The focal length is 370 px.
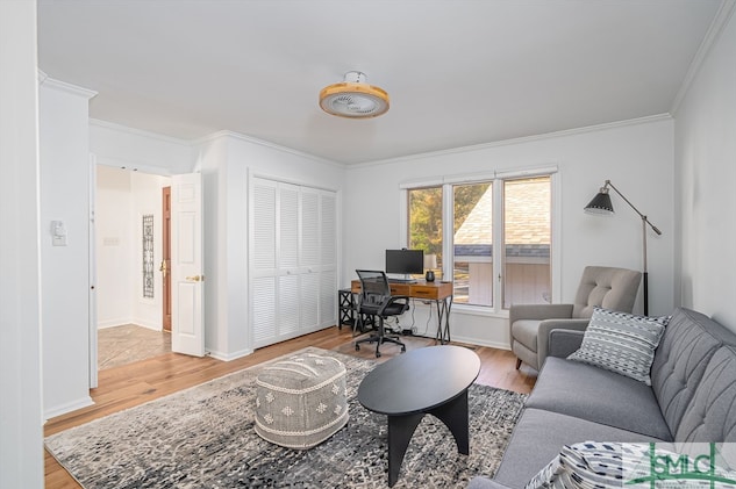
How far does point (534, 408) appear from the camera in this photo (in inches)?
75.5

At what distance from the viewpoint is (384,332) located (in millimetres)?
4911

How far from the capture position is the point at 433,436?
7.80 ft

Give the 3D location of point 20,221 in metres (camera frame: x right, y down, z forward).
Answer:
(-0.40, -0.03, 0.43)

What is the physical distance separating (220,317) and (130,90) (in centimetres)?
233

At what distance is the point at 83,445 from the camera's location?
2.33m

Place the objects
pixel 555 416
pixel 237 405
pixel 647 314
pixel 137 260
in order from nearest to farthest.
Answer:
pixel 555 416 → pixel 237 405 → pixel 647 314 → pixel 137 260

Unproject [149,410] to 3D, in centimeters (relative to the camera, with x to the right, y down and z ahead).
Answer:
(-164, 125, 278)

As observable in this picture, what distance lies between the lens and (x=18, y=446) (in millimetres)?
413

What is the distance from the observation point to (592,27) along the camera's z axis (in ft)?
6.77

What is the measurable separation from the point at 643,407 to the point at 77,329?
12.7 feet

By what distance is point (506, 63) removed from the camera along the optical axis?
246cm

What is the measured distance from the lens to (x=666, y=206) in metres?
3.47

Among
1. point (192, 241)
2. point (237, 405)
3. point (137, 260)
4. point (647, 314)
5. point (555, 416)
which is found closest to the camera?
point (555, 416)

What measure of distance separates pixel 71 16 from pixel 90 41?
251 mm

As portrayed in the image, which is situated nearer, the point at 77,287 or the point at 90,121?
the point at 77,287

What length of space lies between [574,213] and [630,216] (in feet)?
1.61

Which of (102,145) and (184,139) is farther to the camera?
(184,139)

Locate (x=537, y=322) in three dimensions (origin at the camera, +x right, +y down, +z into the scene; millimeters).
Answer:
(1633, 749, 3534)

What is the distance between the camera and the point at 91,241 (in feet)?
10.7

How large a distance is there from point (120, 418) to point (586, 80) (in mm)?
4211

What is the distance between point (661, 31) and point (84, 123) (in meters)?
4.05

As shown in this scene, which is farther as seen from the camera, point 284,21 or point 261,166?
point 261,166
